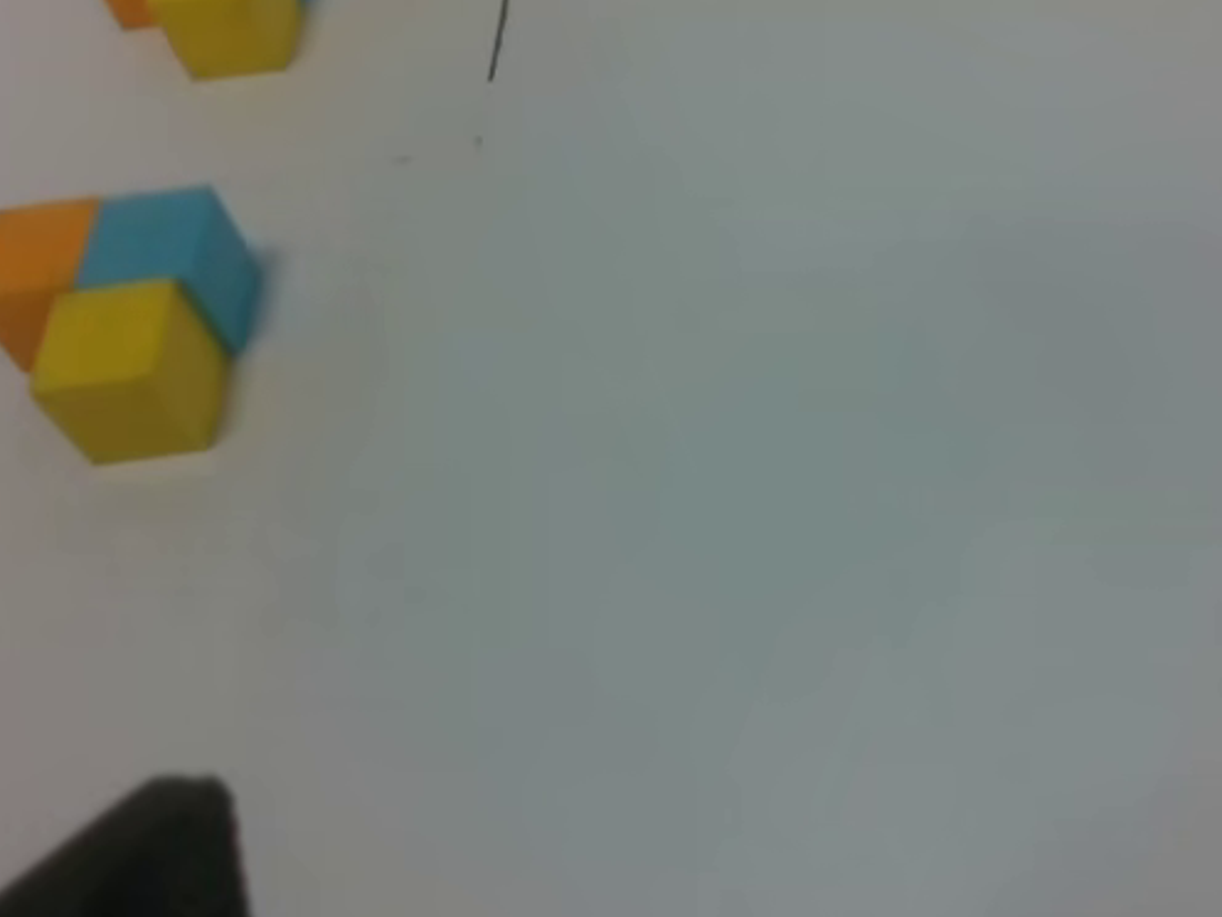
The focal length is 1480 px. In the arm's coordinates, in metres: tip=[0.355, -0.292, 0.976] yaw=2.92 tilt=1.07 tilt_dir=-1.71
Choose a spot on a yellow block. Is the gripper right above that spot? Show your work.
Yellow block: at (126, 370)
Spot straight below the gripper: below the picture
Error right in the picture ≈ -0.204 m
Error up in the picture ≈ 0.243 m
Picture right, in the arm's axes = (cos(yaw), sin(yaw)) = (cos(2.92), sin(2.92)) = (-0.976, 0.220)
Picture up, in the arm's axes = (-sin(yaw), cos(yaw)) = (-0.220, -0.976)
Move = error right × picture right + error up × picture up = -0.204 × (-0.976, 0.220) + 0.243 × (-0.220, -0.976) = (0.146, -0.282) m
Goal = tip + move = (0.355, -0.292) + (0.146, -0.282) = (0.501, -0.574) m
Distance to move = √(0.146² + (-0.282)²) = 0.318 m
Lined up (within 0.02 m)? 0.318 ≥ 0.02, so no
